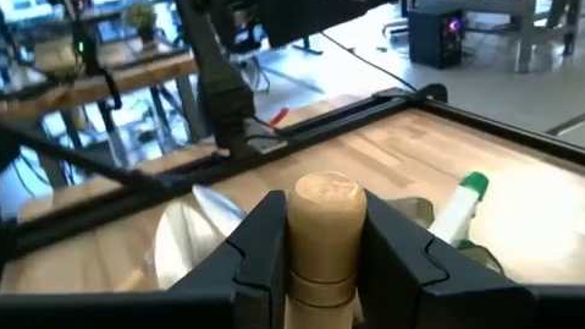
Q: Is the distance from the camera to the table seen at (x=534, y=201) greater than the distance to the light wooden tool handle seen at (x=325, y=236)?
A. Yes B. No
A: A
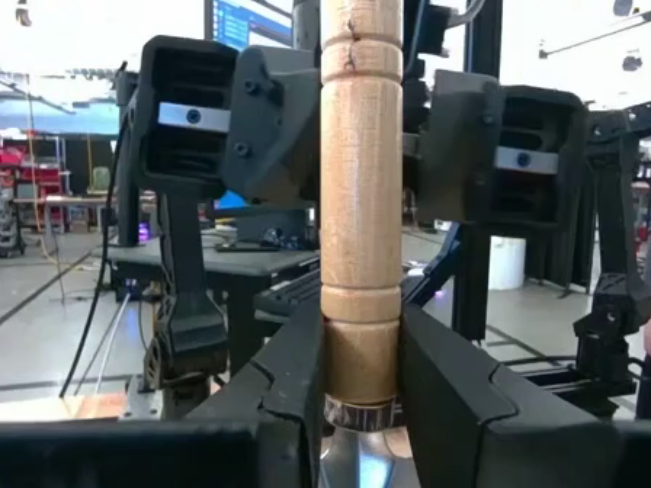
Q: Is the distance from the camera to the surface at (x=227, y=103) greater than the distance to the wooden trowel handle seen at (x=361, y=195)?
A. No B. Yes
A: B
